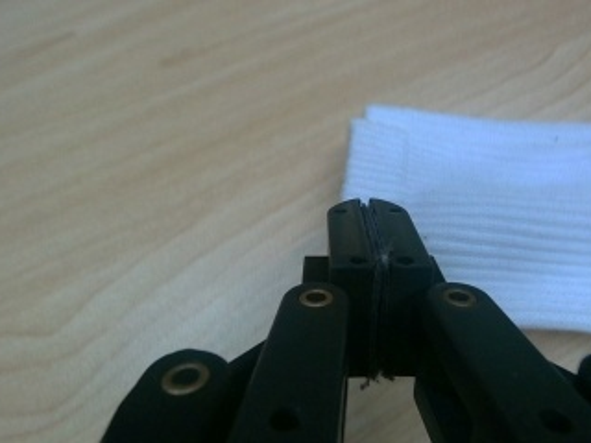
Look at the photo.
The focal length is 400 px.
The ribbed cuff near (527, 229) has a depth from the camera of 96 millimetres.
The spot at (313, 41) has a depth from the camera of 189 millimetres.
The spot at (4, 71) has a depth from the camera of 218 millimetres.
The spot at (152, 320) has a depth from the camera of 138 millimetres.
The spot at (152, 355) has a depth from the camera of 133 millimetres.
